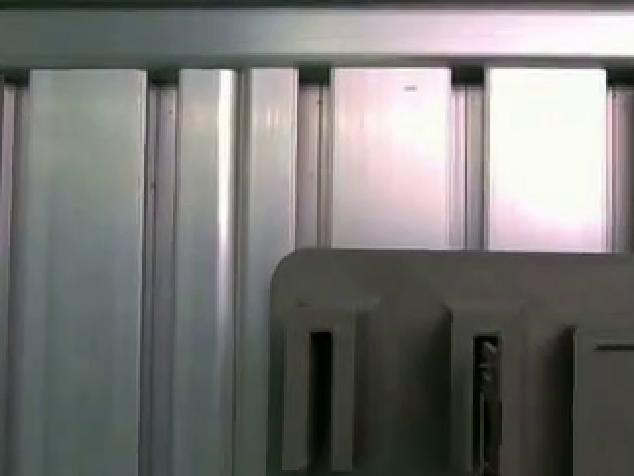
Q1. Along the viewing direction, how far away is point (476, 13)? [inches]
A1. 8.1 in

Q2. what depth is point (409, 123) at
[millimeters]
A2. 205 mm

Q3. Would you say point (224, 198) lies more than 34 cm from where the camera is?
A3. nope

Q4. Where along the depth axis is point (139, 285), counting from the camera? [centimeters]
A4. 21.3 cm

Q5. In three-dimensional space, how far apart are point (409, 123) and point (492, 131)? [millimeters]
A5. 21 mm

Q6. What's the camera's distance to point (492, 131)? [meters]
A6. 0.202 m

